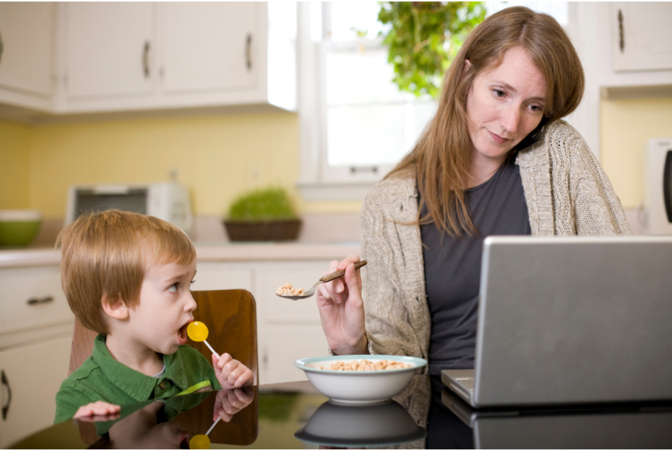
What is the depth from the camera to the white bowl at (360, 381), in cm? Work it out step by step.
Edge pixels: (294, 365), (426, 365)
Real span across the line of sight ~ 15.6 cm
Span in pixels = 426 - 294 = 132 px
Focal length ~ 590 px
Distance = focal length * real span / span in pixels = 590 * 15.6 / 132 = 69.7 cm
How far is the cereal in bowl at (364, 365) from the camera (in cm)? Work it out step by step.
Edge pixels: (320, 366), (410, 366)
Real span across the line of sight ~ 11.6 cm
Span in pixels = 410 - 320 = 90 px
Distance = focal length * real span / span in pixels = 590 * 11.6 / 90 = 76.0 cm
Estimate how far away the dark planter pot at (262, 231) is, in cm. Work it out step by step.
Edge pixels: (226, 229), (300, 228)
Real span across the line of sight ~ 33.5 cm
Span in pixels = sqrt((300 - 226)**2 + (229 - 228)**2) = 74 px
Distance = focal length * real span / span in pixels = 590 * 33.5 / 74 = 267.1 cm
